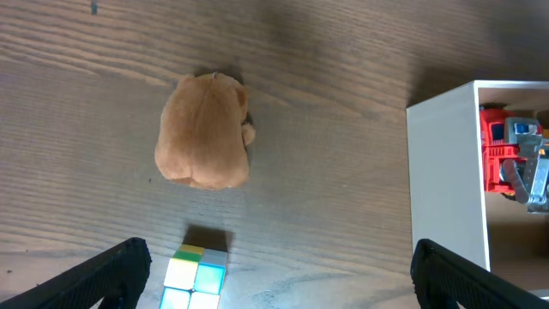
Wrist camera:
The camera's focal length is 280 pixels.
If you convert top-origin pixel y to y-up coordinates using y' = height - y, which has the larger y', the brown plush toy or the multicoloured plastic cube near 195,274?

the brown plush toy

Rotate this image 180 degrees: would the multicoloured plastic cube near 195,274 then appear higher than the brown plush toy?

yes

